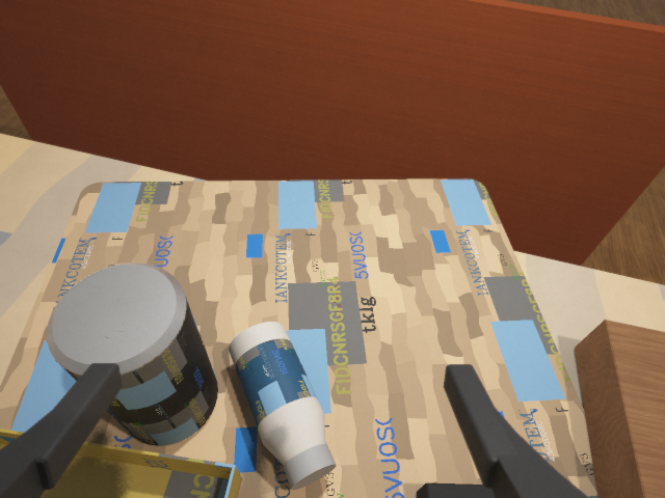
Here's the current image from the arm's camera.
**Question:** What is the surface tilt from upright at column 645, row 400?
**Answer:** roughly 90°

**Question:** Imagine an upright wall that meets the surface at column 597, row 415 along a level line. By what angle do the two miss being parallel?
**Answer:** roughly 0°

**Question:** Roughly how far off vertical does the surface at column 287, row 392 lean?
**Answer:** roughly 84°

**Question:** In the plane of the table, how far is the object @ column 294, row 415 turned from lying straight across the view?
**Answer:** roughly 64°

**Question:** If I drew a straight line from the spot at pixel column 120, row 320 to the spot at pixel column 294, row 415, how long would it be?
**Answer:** roughly 11.8 centimeters

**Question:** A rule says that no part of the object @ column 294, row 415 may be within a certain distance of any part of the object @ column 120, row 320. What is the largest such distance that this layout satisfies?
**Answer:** roughly 1.4 centimeters

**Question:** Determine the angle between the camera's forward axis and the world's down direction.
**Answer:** roughly 39°

